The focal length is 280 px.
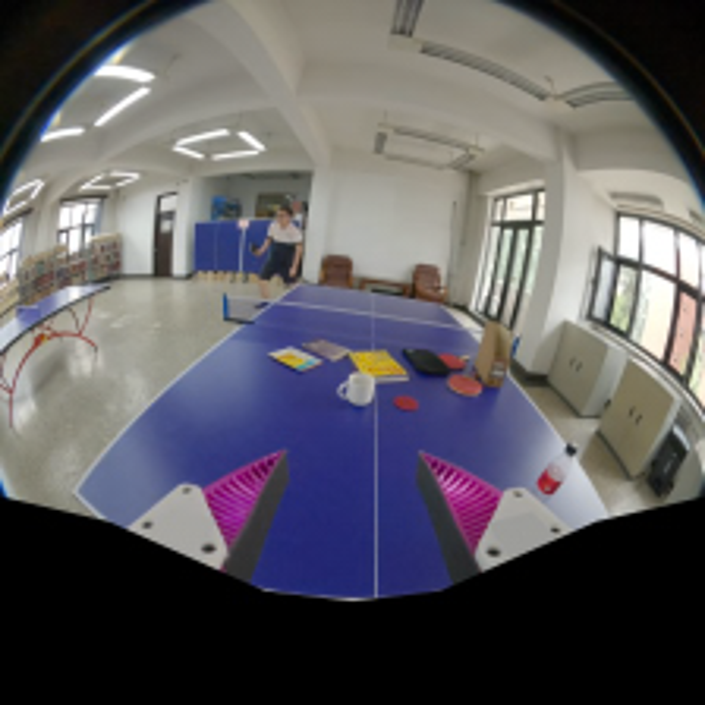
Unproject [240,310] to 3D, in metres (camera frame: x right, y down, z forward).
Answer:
(-0.658, -0.245, 1.514)

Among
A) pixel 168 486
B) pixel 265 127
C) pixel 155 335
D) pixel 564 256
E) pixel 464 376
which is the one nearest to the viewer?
pixel 168 486

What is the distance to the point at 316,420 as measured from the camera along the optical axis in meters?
0.829

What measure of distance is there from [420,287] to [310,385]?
577.6cm

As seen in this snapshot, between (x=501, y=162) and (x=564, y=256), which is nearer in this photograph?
(x=564, y=256)

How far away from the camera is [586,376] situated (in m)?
2.272

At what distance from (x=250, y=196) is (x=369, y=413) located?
9.498 m

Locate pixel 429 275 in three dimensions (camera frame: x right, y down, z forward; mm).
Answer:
(1856, -1847, 6320)

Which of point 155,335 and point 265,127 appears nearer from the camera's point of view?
point 155,335

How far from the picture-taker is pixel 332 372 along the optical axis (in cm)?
112.6

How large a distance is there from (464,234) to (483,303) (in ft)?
6.100

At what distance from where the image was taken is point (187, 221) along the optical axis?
600.4 centimetres

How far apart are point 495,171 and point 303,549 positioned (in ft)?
21.876

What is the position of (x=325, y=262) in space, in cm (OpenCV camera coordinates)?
(-62.6, -205.3, 612.1)

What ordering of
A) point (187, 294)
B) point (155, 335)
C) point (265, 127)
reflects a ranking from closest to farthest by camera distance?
point (155, 335)
point (265, 127)
point (187, 294)

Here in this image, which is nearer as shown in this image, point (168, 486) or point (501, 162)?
point (168, 486)

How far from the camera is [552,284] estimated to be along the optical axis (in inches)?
105.68

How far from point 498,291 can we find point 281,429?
225.13 inches

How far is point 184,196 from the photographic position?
5.618 meters

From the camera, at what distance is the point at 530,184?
3.327 m

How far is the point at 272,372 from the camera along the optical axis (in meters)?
1.063

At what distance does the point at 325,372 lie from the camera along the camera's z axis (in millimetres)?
1118

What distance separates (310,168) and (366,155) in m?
1.407
